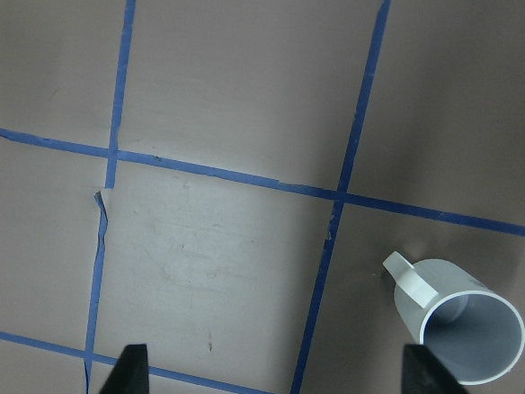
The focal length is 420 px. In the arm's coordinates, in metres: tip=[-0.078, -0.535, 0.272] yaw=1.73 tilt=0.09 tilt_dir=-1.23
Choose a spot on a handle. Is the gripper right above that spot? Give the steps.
Handle: pixel (418, 289)
Where the gripper would land: (277, 224)
Gap right in the image ≈ 0.118 m
Gap up in the image ≈ -0.040 m
Image right, in the arm's axes = (cos(yaw), sin(yaw)) = (cos(1.73), sin(1.73)) = (-0.159, 0.987)
Image up, in the arm's axes = (-sin(yaw), cos(yaw)) = (-0.987, -0.159)
Move = gap right × image right + gap up × image up = 0.118 × (-0.159, 0.987) + (-0.040) × (-0.987, -0.159) = (0.021, 0.123) m
Target = tip + move = (-0.078, -0.535) + (0.021, 0.123) = (-0.057, -0.412) m
Distance to move = √(0.021² + 0.123²) = 0.125 m
Lined up (within 0.02 m)? 0.125 ≥ 0.02, so no
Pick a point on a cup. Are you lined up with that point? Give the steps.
Cup: pixel (469, 326)
Where the gripper would land: (277, 224)
Gap right in the image ≈ 0.186 m
Gap up in the image ≈ -0.098 m
Image right, in the arm's axes = (cos(yaw), sin(yaw)) = (cos(1.73), sin(1.73)) = (-0.159, 0.987)
Image up, in the arm's axes = (-sin(yaw), cos(yaw)) = (-0.987, -0.159)
Move = gap right × image right + gap up × image up = 0.186 × (-0.159, 0.987) + (-0.098) × (-0.987, -0.159) = (0.067, 0.199) m
Target = tip + move = (-0.078, -0.535) + (0.067, 0.199) = (-0.011, -0.336) m
Distance to move = √(0.067² + 0.199²) = 0.210 m
Lined up (within 0.02 m)? 0.210 ≥ 0.02, so no
